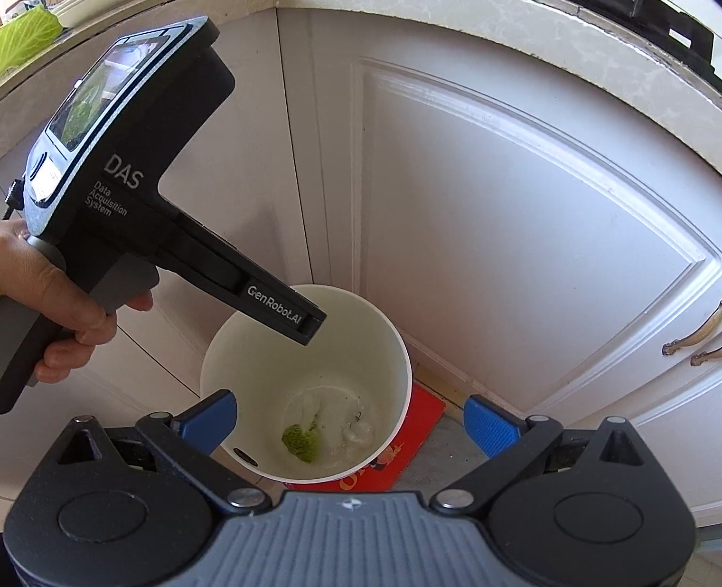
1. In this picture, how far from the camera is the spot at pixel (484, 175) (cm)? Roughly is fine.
36 cm
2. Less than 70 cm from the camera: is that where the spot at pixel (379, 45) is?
Yes
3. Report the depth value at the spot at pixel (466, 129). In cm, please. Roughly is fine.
33 cm
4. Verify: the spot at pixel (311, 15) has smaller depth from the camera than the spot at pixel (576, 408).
Yes
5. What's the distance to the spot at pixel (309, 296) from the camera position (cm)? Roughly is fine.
45 cm
